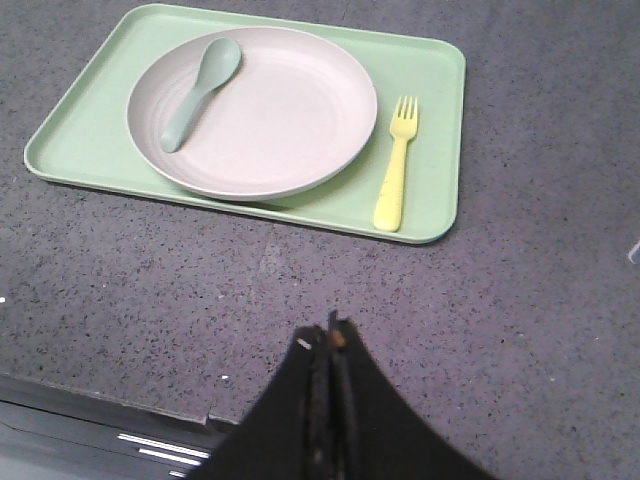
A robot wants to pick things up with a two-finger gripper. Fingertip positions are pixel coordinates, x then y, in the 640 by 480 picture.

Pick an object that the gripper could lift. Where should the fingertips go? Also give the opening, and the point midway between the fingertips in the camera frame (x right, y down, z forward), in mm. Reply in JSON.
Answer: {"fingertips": [[329, 92], [384, 82]], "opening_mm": 58, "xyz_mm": [40, -139, 488]}

